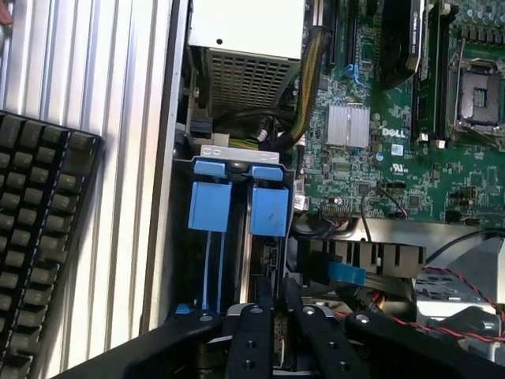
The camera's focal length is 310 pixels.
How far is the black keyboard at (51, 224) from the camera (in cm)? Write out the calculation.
Actual size: about 22.0 cm
Edge pixels: (51, 125), (51, 349)
Size in the image = 349 - 125 = 224 px
Distance = focal length * actual size / size in the image = 310 * 22.0 / 224 = 30.4 cm
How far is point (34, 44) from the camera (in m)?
0.320
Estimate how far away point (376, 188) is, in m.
0.318
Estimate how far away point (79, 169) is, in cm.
29.4
